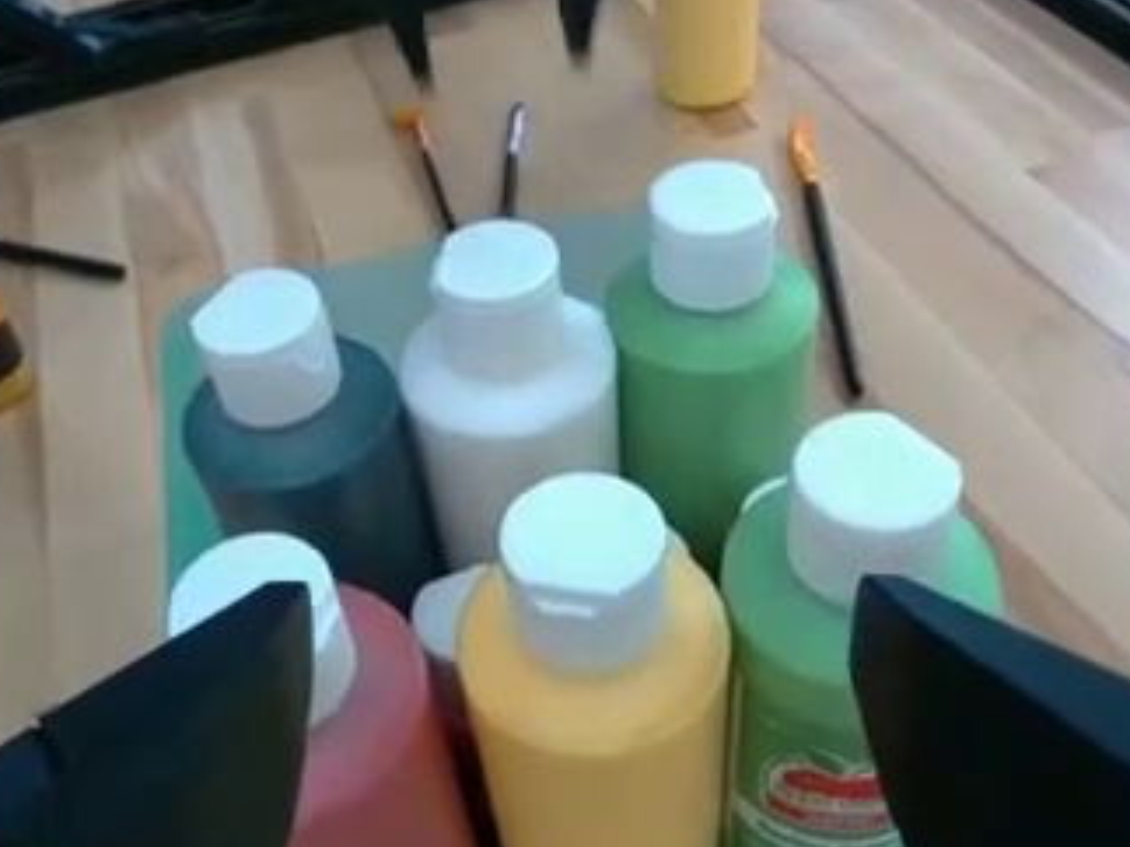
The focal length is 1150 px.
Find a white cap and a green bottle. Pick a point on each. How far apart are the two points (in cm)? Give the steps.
White cap: at (264, 330), depth ~ 23.1 cm
Green bottle: at (711, 306), depth ~ 25.1 cm
Gap across the image ~ 9.4 cm
Depth gap = 25.1 - 23.1 = 2.0 cm
Straight-line distance = sqrt(gap across the image**2 + depth gap**2) = sqrt(9.4**2 + 2.0**2) = 9.6 cm
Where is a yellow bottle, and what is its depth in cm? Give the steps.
Location: (596, 645)
Edges: (479, 735), (724, 679)
Size in the image = sqrt((724 - 479)**2 + (735 - 679)**2) = 251 px
Physical size ~ 4.4 cm
Depth = focal length * physical size / size in the image = 1150 * 4.4 / 251 = 20.2 cm
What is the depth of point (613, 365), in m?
0.260
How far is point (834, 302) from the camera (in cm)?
45.8
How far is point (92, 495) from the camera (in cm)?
43.3
